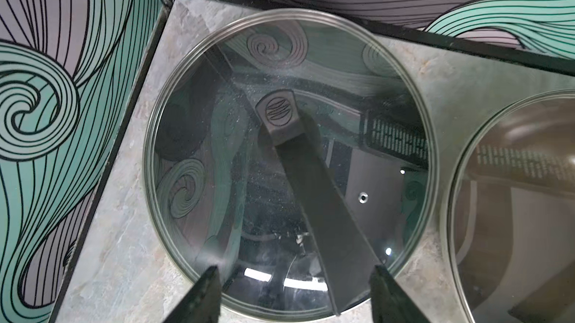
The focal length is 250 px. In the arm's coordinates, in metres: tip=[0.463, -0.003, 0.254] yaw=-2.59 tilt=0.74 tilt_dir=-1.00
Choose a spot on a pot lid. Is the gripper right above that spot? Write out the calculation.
Pot lid: pixel (550, 234)
Where the gripper would land: (298, 226)
Gap right in the image ≈ 0.318 m
Gap up in the image ≈ -0.009 m
Image right, in the arm's axes = (cos(yaw), sin(yaw)) = (cos(-2.59), sin(-2.59)) = (-0.852, -0.524)
Image up, in the arm's axes = (-sin(yaw), cos(yaw)) = (0.524, -0.852)
Move = gap right × image right + gap up × image up = 0.318 × (-0.852, -0.524) + (-0.009) × (0.524, -0.852) = (-0.276, -0.159) m
Target = tip + move = (0.463, -0.003) + (-0.276, -0.159) = (0.187, -0.162) m
Length of the move = √((-0.276)² + (-0.159)²) = 0.319 m
Lined up (within 0.02 m)? 0.319 ≥ 0.02, so no
